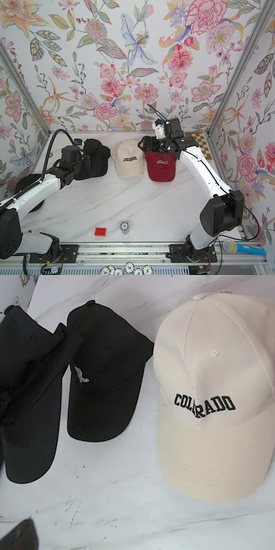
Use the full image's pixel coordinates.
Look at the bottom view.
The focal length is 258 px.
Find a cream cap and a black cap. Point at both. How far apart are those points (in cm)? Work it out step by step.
Cream cap: pixel (217, 377), depth: about 27.5 cm
Black cap: pixel (25, 360), depth: about 30.9 cm
Offset across the image: about 22.3 cm
Depth offset = 30.9 - 27.5 = 3.4 cm
Total distance = sqrt(offset across the image^2 + depth offset^2) = sqrt(22.3^2 + 3.4^2) = 22.6 cm
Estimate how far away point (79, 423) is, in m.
0.46
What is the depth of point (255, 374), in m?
0.27
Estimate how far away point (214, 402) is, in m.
0.29
